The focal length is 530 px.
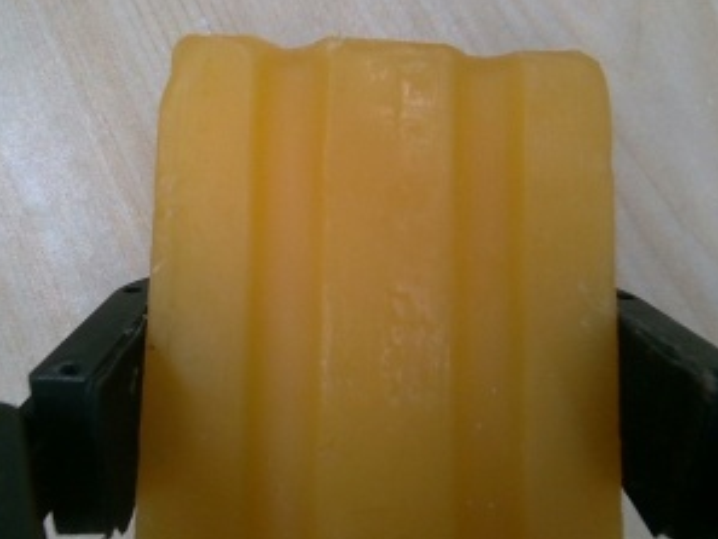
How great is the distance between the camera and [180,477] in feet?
0.23

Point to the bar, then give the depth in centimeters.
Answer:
(385, 276), 7.4 centimeters

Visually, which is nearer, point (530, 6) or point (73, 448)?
point (73, 448)

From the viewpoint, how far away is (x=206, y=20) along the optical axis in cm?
10.9

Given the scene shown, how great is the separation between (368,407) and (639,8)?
0.11 metres

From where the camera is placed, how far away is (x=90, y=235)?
10.3cm

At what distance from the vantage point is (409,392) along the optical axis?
0.242 ft

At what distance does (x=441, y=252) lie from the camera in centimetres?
7.6

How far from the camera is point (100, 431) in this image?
6.2cm

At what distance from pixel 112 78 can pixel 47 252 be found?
3.9cm

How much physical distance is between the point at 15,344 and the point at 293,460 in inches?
2.65

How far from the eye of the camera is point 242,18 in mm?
110

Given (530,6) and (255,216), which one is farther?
(530,6)

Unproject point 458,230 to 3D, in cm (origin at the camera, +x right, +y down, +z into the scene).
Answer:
(1.4, -0.6, 7.7)

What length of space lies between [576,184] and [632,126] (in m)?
0.05

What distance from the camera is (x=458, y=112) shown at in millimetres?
78

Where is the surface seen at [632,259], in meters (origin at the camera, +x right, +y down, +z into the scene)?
(0.057, -0.002, 0.116)
